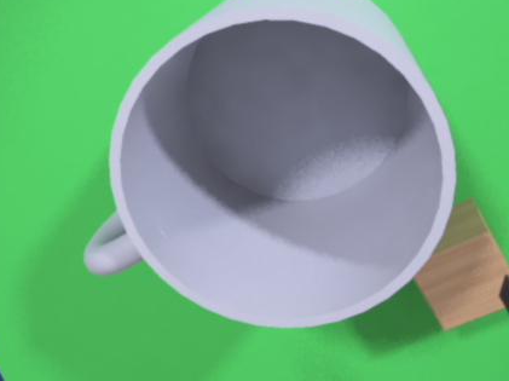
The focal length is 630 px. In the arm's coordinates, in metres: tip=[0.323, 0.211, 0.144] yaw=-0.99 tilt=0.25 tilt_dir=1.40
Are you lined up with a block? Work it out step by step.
Block: at (463, 270)
Where the gripper would land: (278, 81)
Error right in the picture ≈ 0.069 m
Error up in the picture ≈ -0.059 m
Picture right, in the arm's axes = (cos(yaw), sin(yaw)) = (cos(-0.99), sin(-0.99)) = (0.549, -0.836)
Picture up, in the arm's axes = (-sin(yaw), cos(yaw)) = (0.836, 0.549)
Move = error right * picture right + error up * picture up = 0.069 * (0.549, -0.836) + (-0.059) * (0.836, 0.549) = (-0.011, -0.090) m
New position = tip + move = (0.323, 0.211) + (-0.011, -0.090) = (0.312, 0.121) m
Distance to move = sqrt((-0.011)^2 + (-0.090)^2) = 0.091 m
Lined up (within 0.02 m)? 0.091 >= 0.02, so no
